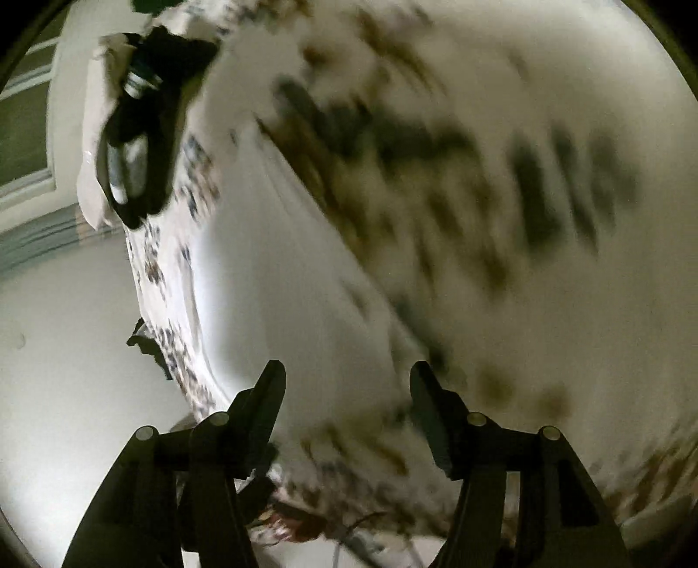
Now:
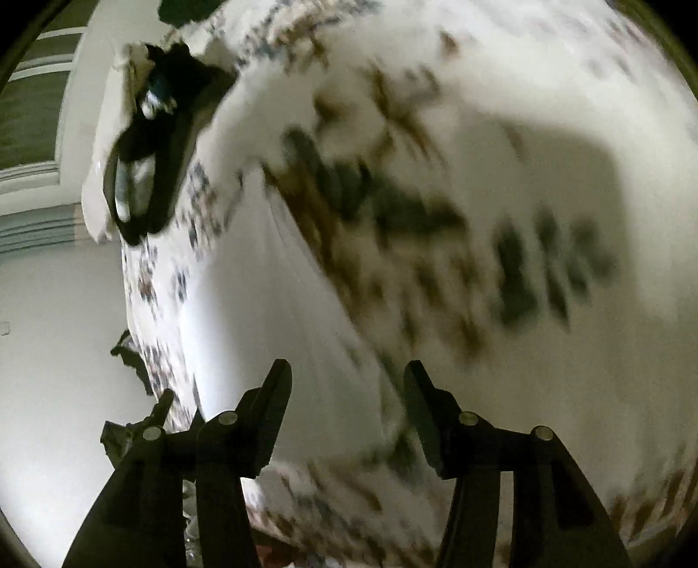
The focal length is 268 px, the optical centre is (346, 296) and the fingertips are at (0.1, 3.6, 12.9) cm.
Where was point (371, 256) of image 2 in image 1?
[377, 190]
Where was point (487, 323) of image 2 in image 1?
[510, 249]
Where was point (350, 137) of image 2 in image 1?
[343, 78]
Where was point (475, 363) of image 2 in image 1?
[500, 297]
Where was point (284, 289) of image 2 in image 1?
[286, 241]
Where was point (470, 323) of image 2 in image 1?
[491, 251]
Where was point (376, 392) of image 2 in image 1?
[389, 343]
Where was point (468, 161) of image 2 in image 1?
[469, 83]
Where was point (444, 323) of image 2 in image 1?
[462, 254]
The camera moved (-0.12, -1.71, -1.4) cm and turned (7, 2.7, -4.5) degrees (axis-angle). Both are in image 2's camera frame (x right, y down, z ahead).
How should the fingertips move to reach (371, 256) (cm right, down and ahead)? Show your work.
In image 1: (377, 190)
Lens distortion: too large to triangulate
Depth by eye ≈ 17.2 cm
Right of the camera = (x − centre x) × depth / focal length = (371 − 346) × 17.2 / 268 = 1.6 cm
Down from the camera = (y − centre y) × depth / focal length = (256 − 296) × 17.2 / 268 = -2.6 cm
From the fingertips = (right, down, depth) − fingertips = (1.6, -2.6, 17.2) − (0.1, 3.6, 12.9) = (1.5, -6.2, 4.3) cm
Between the fingers? no
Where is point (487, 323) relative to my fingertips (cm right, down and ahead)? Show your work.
In image 1: (510, 249)
Lens distortion: too large to triangulate
Depth by eye ≈ 13.5 cm
Right of the camera ≈ 7.9 cm
Down from the camera ≈ 1.5 cm
From the fingertips = (right, down, depth) − fingertips = (7.9, 1.5, 13.5) − (0.1, 3.6, 12.9) = (7.8, -2.1, 0.6) cm
Between the fingers? no
